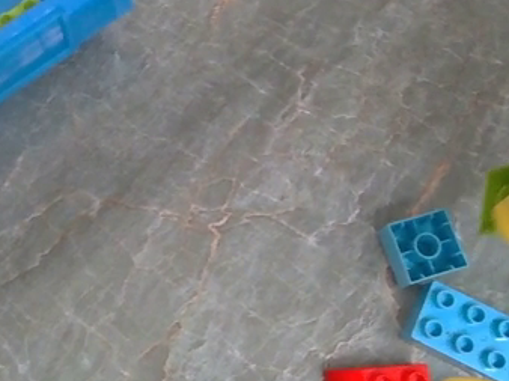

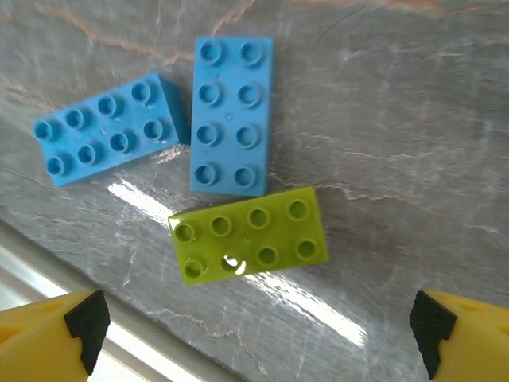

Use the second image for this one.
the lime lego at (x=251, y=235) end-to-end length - 6 cm.
